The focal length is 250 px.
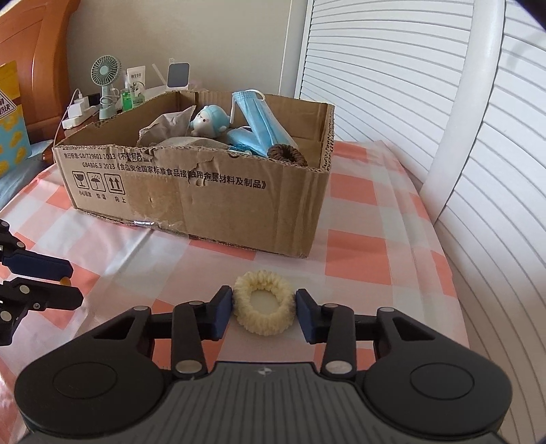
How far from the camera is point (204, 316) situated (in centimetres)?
9.7

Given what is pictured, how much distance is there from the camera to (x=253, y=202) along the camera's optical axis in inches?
6.53

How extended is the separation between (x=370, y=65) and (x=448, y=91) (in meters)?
0.23

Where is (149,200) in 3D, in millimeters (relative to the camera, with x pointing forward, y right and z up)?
(187, -91, 27)

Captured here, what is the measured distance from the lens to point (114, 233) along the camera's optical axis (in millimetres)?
207

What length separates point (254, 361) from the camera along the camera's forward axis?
5.48 inches

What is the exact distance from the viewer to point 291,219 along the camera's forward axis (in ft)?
0.55

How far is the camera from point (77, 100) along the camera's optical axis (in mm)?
569

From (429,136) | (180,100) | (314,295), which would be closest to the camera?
(314,295)

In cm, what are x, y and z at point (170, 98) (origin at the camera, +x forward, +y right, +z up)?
(34.4, -15.0, 21.6)

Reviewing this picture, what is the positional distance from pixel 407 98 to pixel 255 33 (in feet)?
2.23

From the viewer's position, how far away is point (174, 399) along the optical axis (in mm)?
42

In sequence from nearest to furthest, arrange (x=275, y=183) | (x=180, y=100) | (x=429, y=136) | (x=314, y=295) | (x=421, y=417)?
(x=421, y=417)
(x=275, y=183)
(x=314, y=295)
(x=429, y=136)
(x=180, y=100)

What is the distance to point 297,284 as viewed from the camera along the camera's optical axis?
18.2cm

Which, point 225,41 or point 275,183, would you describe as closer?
point 275,183

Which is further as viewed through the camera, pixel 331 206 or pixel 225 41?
pixel 225 41

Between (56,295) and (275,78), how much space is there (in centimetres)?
99.8

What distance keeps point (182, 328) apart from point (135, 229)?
0.17 m

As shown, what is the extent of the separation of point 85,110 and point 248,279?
821 mm

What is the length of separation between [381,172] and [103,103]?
0.80m

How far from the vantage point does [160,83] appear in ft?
2.50

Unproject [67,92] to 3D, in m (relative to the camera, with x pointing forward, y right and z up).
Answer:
(0.582, -0.690, 0.496)

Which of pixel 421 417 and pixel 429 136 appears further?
pixel 429 136
